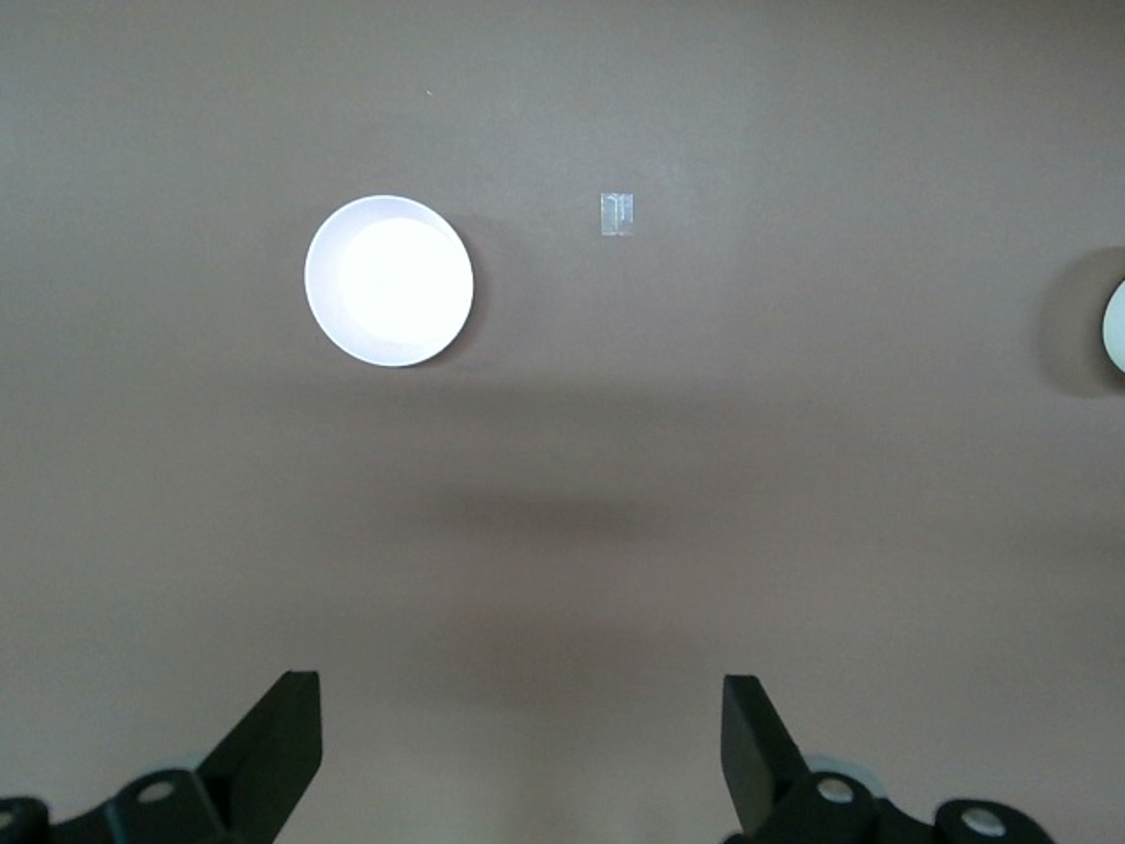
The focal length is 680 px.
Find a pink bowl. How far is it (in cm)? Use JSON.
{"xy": [389, 278], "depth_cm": 52.3}
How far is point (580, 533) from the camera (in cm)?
58.1
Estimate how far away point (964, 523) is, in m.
0.580
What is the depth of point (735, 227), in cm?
51.7
